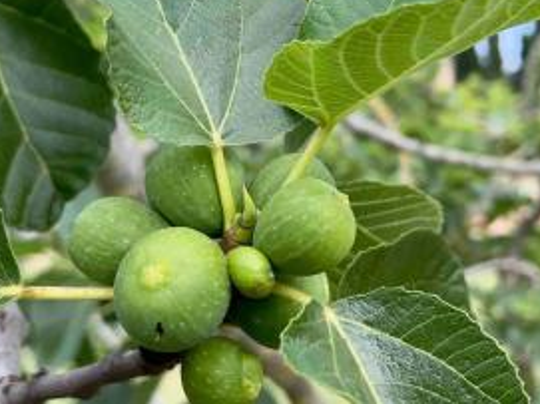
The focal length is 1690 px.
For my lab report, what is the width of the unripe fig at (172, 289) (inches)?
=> 1.3
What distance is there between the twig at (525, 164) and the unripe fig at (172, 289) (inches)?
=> 32.6
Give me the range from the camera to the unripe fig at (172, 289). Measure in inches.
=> 17.2
